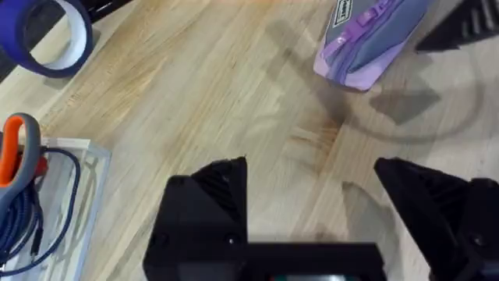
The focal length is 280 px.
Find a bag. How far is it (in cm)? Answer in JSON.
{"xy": [371, 26], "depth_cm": 26.2}
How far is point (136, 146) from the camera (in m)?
0.320
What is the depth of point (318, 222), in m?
0.276
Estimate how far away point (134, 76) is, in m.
0.353
